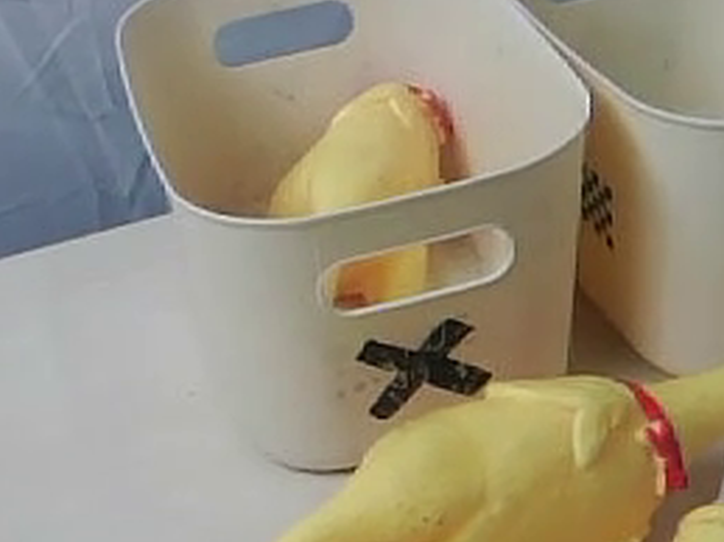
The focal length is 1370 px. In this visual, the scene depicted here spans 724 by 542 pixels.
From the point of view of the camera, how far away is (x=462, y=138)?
0.725 m

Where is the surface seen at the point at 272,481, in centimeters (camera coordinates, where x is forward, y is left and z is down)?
(60.8, 4.0, 9.4)

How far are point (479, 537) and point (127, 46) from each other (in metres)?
0.306

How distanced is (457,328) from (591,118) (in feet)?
0.364

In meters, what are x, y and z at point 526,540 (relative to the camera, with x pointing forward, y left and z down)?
(0.499, -0.060, 0.098)

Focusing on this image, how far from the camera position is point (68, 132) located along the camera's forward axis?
91.7 centimetres

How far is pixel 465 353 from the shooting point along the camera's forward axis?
0.578 m

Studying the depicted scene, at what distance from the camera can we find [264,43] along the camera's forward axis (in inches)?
29.60

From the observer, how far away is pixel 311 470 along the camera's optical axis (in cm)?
60.9

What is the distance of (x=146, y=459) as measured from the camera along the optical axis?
628mm

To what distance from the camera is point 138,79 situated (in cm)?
65.6

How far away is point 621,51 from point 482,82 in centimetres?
13.3

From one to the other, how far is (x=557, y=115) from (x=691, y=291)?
95mm

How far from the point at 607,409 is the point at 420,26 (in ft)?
0.934

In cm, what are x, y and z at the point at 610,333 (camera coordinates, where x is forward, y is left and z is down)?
(67.0, -11.9, 3.1)

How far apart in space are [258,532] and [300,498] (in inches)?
1.00

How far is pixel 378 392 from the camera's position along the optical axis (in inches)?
22.72

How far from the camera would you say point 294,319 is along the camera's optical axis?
54.4cm
